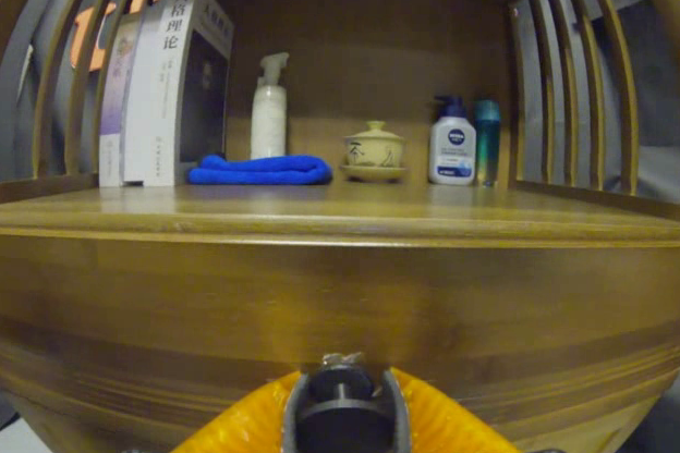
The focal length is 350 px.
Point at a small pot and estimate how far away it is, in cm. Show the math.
Pixel: (373, 146)
Edges: (345, 142), (403, 145)
Apparent size = √((403 - 345)² + (145 - 142)²) = 58 px
Physical size ≈ 6.7 cm
Distance from the camera = focal length · physical size / apparent size = 350 · 6.7 / 58 = 40.4 cm
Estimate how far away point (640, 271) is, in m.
0.134
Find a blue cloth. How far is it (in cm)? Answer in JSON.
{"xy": [286, 170], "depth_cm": 33.0}
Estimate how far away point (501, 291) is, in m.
0.131
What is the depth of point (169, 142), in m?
0.293
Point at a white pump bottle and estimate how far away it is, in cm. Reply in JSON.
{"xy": [271, 102], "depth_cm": 40.1}
